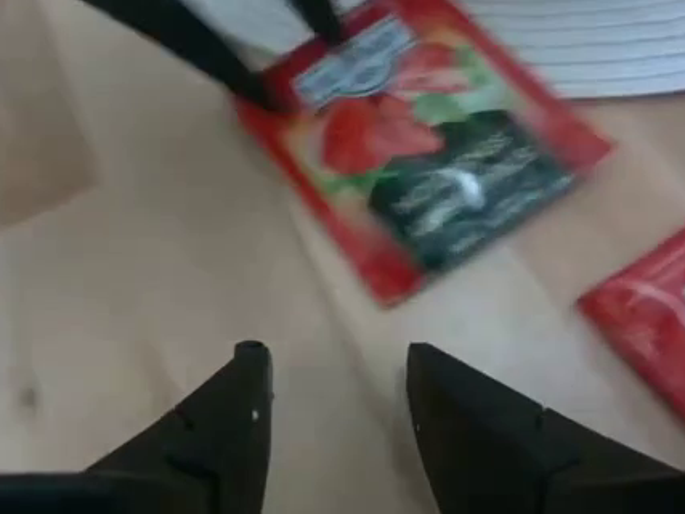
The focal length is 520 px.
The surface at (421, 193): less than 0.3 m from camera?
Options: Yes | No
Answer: Yes
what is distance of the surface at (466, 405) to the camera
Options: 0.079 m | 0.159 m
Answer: 0.079 m
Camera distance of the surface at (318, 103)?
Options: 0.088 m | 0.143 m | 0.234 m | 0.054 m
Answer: 0.143 m
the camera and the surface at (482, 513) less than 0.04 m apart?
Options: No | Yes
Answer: No
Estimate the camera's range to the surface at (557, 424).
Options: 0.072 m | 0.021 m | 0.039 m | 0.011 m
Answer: 0.072 m
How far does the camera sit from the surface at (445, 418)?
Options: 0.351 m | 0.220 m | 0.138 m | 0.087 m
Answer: 0.087 m
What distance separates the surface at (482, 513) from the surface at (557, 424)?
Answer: 0.017 m
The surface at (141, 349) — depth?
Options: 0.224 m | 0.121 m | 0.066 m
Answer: 0.121 m
